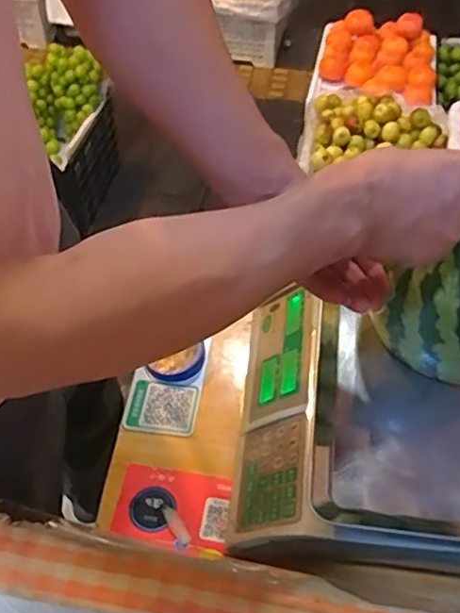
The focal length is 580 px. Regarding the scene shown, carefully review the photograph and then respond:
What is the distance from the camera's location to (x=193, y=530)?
0.604m

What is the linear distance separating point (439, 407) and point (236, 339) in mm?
287

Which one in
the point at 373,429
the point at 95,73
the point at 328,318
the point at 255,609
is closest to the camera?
the point at 255,609

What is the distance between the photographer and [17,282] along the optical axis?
28.2cm

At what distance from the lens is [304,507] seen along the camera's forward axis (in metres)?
0.524

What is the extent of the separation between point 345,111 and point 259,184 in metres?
0.964

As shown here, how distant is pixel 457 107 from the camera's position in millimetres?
1350

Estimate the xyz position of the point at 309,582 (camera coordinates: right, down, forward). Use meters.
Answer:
(0.060, 0.208, 0.415)

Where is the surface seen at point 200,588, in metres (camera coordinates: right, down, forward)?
(-0.022, 0.208, 0.403)

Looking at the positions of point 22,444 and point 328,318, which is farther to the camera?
point 328,318

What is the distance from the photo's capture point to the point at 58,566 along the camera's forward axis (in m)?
0.415

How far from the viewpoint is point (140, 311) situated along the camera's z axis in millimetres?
313

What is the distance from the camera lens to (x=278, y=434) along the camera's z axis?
60.2 centimetres

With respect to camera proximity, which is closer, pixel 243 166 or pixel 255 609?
pixel 255 609

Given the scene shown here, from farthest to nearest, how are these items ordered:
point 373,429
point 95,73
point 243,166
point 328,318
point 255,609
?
1. point 95,73
2. point 328,318
3. point 373,429
4. point 243,166
5. point 255,609

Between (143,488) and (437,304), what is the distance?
368 millimetres

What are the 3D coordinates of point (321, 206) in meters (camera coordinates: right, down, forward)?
(0.059, -0.063, 0.389)

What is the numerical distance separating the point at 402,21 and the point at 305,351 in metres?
1.394

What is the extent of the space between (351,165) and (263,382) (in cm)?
32.6

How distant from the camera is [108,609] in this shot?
15.57 inches

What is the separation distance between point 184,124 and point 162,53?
0.048m

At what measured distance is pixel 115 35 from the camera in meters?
0.410
